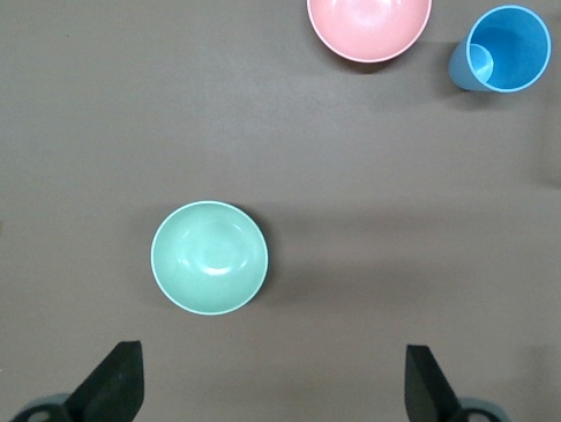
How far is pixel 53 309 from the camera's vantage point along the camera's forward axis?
23.80 inches

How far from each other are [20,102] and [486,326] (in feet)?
2.148

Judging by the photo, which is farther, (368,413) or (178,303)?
(368,413)

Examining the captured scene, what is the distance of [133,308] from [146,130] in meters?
0.231

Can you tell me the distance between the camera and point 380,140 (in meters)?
0.541

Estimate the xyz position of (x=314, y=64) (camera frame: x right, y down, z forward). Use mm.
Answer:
(42, -178, 533)

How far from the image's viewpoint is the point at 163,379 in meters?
0.610

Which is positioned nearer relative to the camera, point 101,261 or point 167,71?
point 167,71

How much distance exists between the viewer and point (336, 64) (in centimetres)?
53.1

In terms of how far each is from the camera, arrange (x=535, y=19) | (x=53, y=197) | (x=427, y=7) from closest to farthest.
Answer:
(x=535, y=19) → (x=427, y=7) → (x=53, y=197)

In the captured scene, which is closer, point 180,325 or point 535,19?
point 535,19

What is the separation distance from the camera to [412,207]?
551 mm

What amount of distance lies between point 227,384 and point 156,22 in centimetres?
46.9

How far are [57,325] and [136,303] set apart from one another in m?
0.111

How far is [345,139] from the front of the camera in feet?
1.786

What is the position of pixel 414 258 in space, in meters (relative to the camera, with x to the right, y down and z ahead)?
(0.171, 0.060, 0.560)

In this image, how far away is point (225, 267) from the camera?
0.576m

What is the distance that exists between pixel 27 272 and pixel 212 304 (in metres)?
0.253

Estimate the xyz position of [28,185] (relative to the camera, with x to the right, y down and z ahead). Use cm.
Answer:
(-31.9, -3.3, 58.1)

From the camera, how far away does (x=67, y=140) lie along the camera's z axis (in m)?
0.569

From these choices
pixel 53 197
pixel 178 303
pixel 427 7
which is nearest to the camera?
pixel 427 7

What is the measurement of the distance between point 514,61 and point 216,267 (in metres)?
0.426

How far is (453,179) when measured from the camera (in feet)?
1.778
